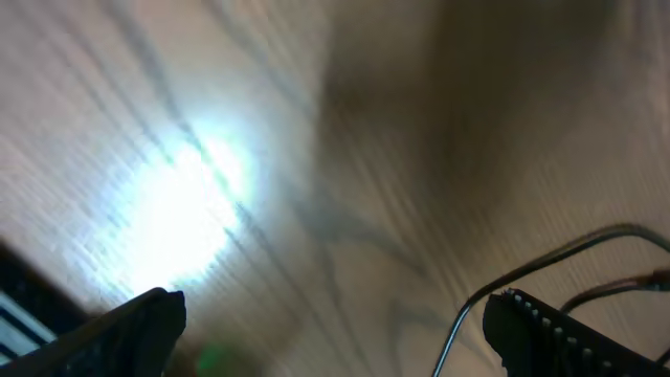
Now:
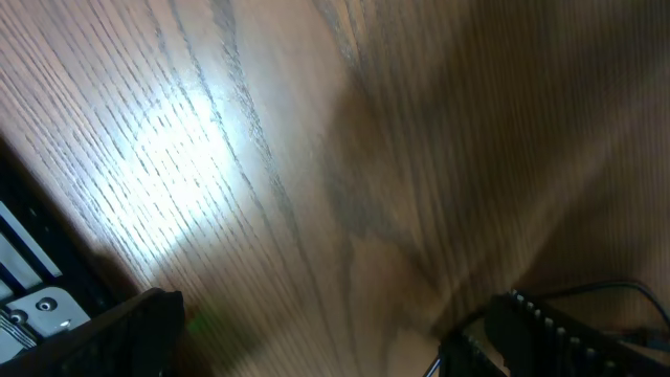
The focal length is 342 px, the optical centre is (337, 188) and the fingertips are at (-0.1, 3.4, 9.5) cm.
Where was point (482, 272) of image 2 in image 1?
[468, 250]
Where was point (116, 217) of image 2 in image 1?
[99, 274]
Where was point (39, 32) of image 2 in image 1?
out of view
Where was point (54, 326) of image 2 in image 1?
out of view
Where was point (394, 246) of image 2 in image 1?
[370, 244]
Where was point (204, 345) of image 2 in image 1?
out of view
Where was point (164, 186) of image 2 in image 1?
[139, 236]
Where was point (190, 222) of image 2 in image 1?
[168, 264]
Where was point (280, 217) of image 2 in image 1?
[251, 240]
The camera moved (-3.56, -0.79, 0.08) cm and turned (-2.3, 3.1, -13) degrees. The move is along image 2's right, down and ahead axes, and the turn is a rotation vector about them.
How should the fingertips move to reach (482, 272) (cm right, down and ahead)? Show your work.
Match in image 1: (468, 250)
Lens distortion: small
Without the rotation = (468, 250) rotated by (2.3, -3.1, 13) degrees = (431, 260)
Disparity in x = 431 - 482 = -51 px
Pixels from centre = 431 - 337 = 94 px
Depth = (focal length × move right - pixels from centre × move ahead) / disparity = (342 × (-3.56) - 94 × 0.08) / (-51) = (-1217.52 - 7.52) / (-51) = -1225.04 / (-51) = 24.0 cm
Right of the camera = (x - centre x) × depth / focal length = (482 - 337) × 24.0 / 342 = 10.2 cm
Down from the camera = (y - centre y) × depth / focal length = (272 - 188) × 24.0 / 342 = 5.9 cm
Offset = (right, down, depth) - fingertips = (10.2, 5.9, 24.0) - (-0.1, 3.4, 9.5) = (10.3, 2.5, 14.5) cm
Between the fingers? no
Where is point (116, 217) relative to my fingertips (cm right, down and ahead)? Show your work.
Match in image 1: (99, 274)
Lens distortion: small
Without the rotation = (99, 274) rotated by (2.3, -3.1, 13) degrees = (60, 203)
Disparity in x = 60 - 116 = -56 px
Pixels from centre = 60 - 337 = -277 px
Depth = (focal length × move right - pixels from centre × move ahead) / disparity = (342 × (-3.56) - (-277) × 0.08) / (-56) = (-1217.52 - (-22.16)) / (-56) = -1195.36 / (-56) = 21.3 cm
Right of the camera ≈ -13.9 cm
Down from the camera ≈ 1.8 cm
Offset = (right, down, depth) - fingertips = (-13.9, 1.8, 21.3) - (-0.1, 3.4, 9.5) = (-13.8, -1.6, 11.8) cm
Between the fingers? no
